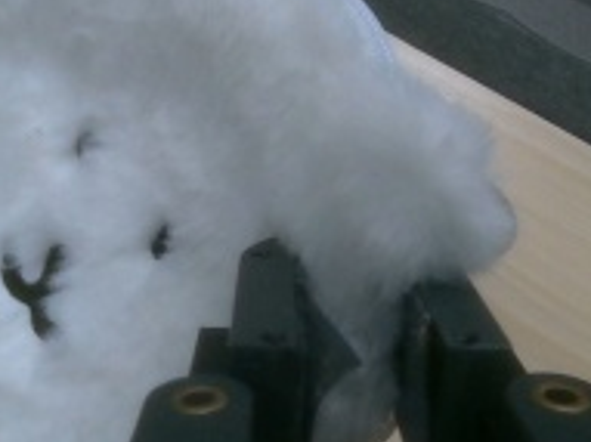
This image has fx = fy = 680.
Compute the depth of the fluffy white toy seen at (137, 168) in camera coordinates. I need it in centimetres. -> It's about 10.7 cm away.
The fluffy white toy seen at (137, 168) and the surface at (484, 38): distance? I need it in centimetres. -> It's about 144.9 cm.
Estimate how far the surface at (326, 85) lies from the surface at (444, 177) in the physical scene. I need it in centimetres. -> About 2.0 cm.
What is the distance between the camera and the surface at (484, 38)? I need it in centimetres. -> It's roughly 144.1 cm from the lens.
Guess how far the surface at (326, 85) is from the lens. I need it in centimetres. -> Maybe 9.1 cm.
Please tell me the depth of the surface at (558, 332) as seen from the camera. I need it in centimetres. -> The camera is 28.5 cm from the surface at (558, 332).
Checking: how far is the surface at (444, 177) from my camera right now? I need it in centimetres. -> Around 9.0 cm.
